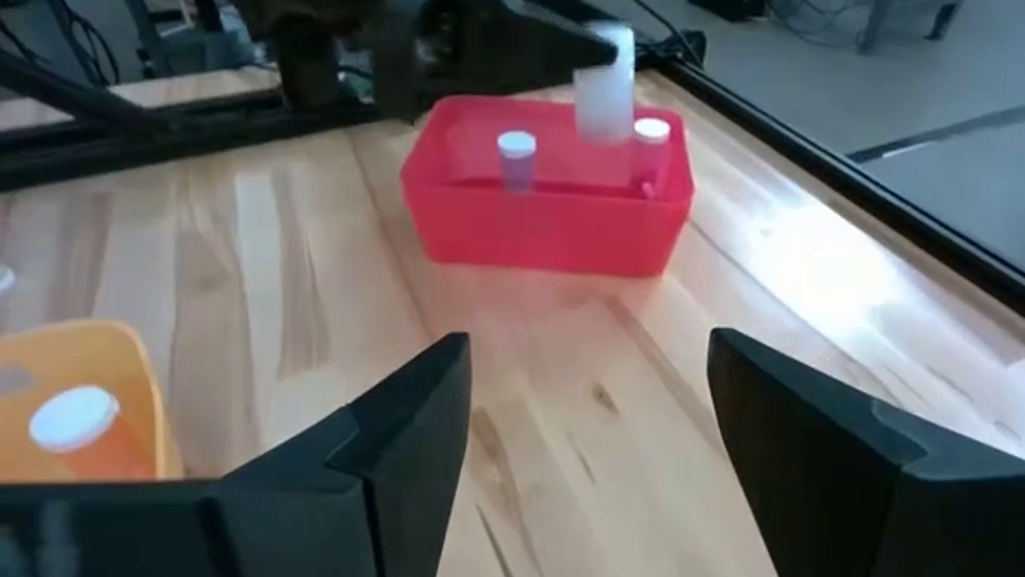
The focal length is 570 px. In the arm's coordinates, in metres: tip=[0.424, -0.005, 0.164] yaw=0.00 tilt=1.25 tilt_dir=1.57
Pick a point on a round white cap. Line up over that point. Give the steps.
Round white cap: at (75, 417)
Going straight down, the gripper lands: below the image
Gap right in the image ~ -0.200 m
Gap up in the image ~ 0.060 m
Image right, in the arm's axes = (cos(yaw), sin(yaw)) = (cos(0.00), sin(0.00)) = (1.000, 0.000)
Image up, in the arm's axes = (-sin(yaw), cos(yaw)) = (0.000, 1.000)
Move = gap right * image right + gap up * image up = -0.200 * (1.000, 0.000) + 0.060 * (0.000, 1.000) = (-0.200, 0.060) m
Target = tip + move = (0.424, -0.005) + (-0.200, 0.060) = (0.224, 0.055) m
Length of the move = sqrt((-0.200)**2 + 0.060**2) = 0.209 m
Lined up already (within 0.02 m)? 0.209 >= 0.02, so no
